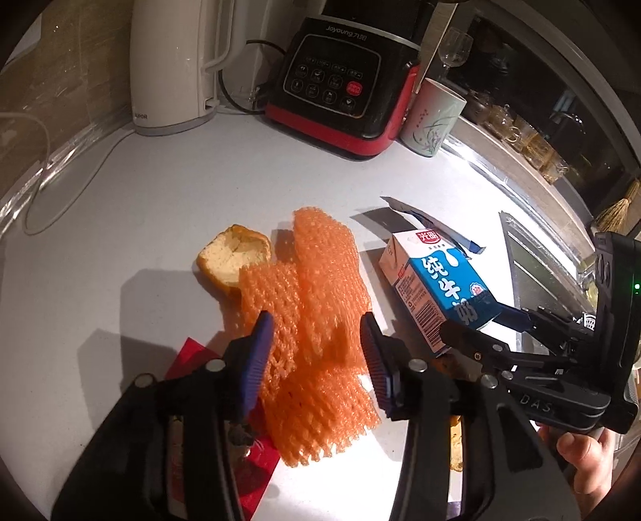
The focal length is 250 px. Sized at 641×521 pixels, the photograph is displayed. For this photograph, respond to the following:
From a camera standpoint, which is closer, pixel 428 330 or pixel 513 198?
pixel 428 330

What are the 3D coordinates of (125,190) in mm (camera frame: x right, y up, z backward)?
(-217, 79, -210)

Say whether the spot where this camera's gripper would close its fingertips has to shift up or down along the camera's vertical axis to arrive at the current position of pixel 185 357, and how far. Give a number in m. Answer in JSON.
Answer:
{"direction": "down", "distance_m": 0.033}

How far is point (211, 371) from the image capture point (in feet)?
0.238

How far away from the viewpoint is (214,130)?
0.302m

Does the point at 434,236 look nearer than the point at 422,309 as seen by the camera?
No

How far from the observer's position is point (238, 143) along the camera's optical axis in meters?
0.295

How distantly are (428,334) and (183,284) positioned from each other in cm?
19.8

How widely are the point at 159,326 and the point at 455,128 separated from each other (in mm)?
589

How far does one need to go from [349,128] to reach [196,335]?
0.292 metres

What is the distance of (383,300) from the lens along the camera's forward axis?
0.212 m

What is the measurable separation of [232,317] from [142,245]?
11.1 cm

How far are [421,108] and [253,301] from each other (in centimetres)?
40.6

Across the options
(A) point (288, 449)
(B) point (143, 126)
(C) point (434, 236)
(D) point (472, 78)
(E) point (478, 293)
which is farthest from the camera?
(D) point (472, 78)

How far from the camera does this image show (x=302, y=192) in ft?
0.870

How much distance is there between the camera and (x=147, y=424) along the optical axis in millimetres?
45

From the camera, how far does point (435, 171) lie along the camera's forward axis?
382 millimetres

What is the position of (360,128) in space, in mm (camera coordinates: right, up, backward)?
(57, 172, -285)

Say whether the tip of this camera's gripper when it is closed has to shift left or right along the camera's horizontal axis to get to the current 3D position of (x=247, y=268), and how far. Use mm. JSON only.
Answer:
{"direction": "left", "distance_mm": 46}

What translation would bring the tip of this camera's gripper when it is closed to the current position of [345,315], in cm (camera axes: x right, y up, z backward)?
(1.9, 0.0, -2.5)

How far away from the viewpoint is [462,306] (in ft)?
0.532

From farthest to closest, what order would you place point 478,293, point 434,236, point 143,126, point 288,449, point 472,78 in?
1. point 472,78
2. point 143,126
3. point 434,236
4. point 478,293
5. point 288,449

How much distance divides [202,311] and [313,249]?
0.312 feet

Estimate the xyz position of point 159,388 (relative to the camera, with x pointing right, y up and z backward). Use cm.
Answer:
(-5.3, -4.3, -6.2)

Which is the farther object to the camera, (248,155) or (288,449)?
(248,155)

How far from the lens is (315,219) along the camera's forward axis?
0.637ft

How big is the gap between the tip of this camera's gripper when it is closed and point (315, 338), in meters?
0.017
